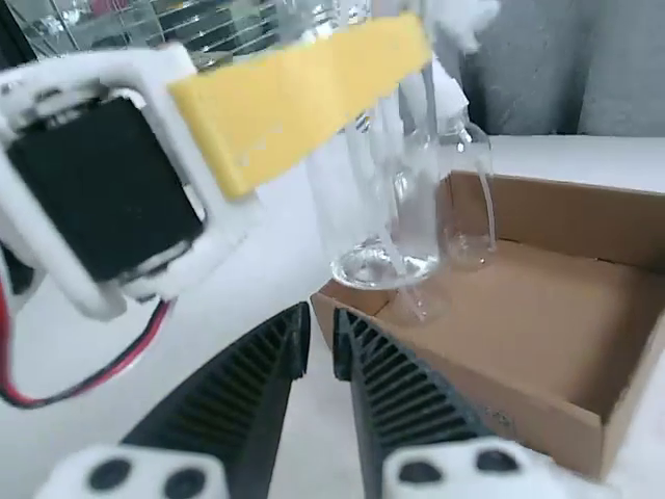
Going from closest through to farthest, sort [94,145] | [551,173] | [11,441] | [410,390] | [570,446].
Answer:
[94,145] < [410,390] < [570,446] < [11,441] < [551,173]

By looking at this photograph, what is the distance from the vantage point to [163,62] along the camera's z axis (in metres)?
0.072

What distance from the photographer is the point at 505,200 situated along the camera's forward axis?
13.52 inches

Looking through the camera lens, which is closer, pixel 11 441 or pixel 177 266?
pixel 177 266

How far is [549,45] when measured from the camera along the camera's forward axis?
18.71 inches

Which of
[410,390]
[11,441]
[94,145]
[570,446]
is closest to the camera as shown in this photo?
[94,145]

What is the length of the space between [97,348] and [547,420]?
350 millimetres

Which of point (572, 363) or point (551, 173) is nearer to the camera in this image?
point (572, 363)

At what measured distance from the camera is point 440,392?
0.096m

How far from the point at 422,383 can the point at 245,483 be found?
1.59 inches

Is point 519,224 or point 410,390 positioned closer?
point 410,390

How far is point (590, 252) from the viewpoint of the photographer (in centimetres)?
32.7

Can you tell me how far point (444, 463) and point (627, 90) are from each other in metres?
0.487

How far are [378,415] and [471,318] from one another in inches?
9.32

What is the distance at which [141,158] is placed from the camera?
74mm

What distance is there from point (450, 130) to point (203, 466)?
27.6 cm

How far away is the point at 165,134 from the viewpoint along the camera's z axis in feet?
0.239

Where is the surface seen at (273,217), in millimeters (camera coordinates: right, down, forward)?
(-74, -35, 512)

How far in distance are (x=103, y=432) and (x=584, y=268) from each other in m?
0.348

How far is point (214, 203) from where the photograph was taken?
77mm

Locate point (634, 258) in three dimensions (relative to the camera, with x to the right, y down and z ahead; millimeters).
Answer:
(192, 6, 308)

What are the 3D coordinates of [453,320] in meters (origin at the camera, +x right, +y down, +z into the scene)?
(0.076, 0.048, 0.317)

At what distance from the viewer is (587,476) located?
8.17 inches
